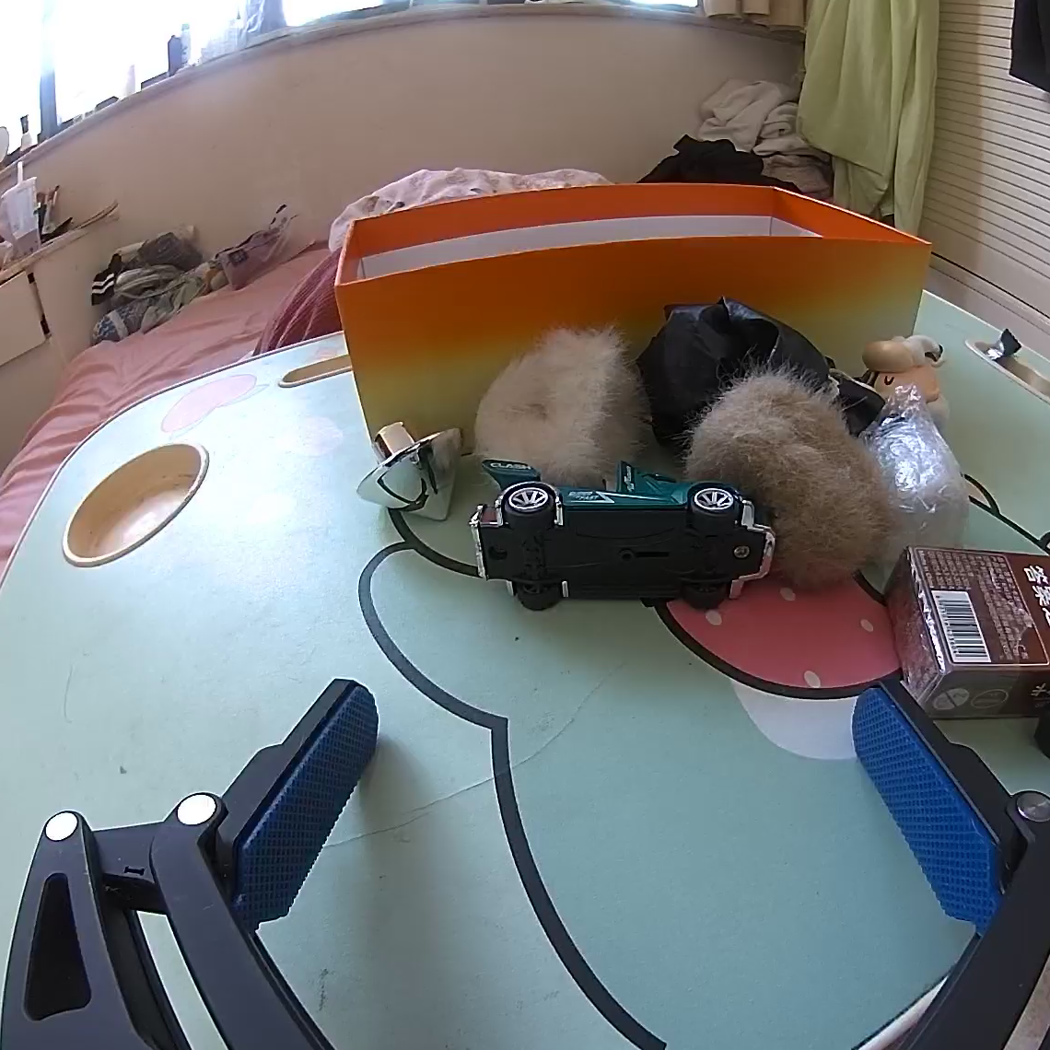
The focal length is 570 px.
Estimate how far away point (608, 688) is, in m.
0.13
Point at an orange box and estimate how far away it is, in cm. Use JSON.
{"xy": [443, 292], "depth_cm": 15.3}
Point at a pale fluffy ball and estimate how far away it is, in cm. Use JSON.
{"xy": [776, 437], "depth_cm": 13.5}
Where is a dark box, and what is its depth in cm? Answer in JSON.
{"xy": [996, 633], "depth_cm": 10.9}
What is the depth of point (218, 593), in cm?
14.4
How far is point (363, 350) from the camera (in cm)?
15.6
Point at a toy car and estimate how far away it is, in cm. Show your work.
Location: (653, 537)
Edge pixels: (473, 534), (773, 538)
Size in the image = √((773 − 473)² + (538 − 534)²) = 300 px
Actual size ≈ 7.2 cm
Depth = focal length × actual size / size in the image = 570 × 7.2 / 300 = 13.7 cm
